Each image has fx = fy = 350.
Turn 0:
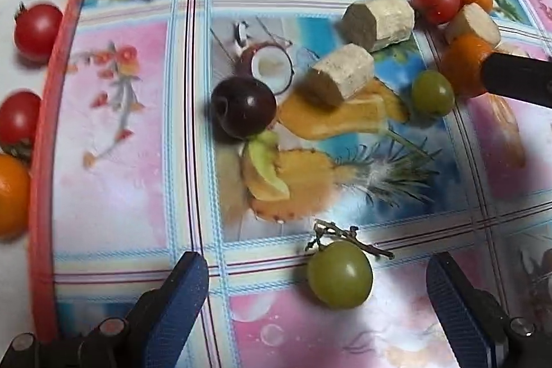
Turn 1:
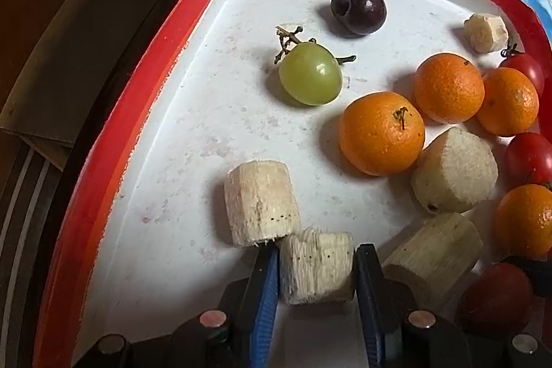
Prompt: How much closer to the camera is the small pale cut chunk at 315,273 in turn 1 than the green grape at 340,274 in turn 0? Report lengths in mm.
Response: 23

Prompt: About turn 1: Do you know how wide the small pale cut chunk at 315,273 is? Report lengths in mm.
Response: 23

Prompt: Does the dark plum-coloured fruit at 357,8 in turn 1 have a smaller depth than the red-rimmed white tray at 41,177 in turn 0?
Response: nope

